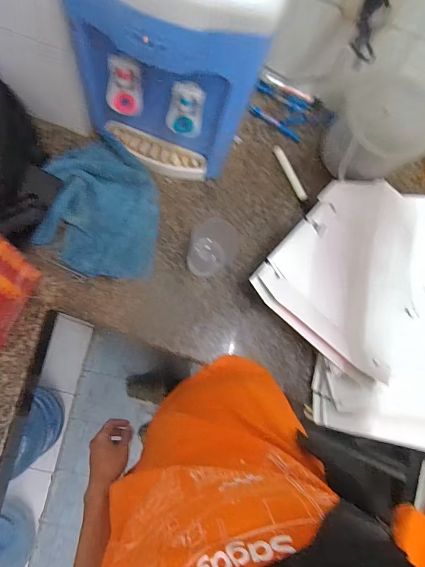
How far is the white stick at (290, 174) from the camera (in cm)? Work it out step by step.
Edge pixels: (275, 146), (305, 202)
Actual span: about 13.2 cm
Span in the image = sqrt((305 - 275)^2 + (202 - 146)^2) = 64 px
Focal length: about 340 px
Depth = focal length * actual span / span in the image = 340 * 13.2 / 64 = 70.1 cm
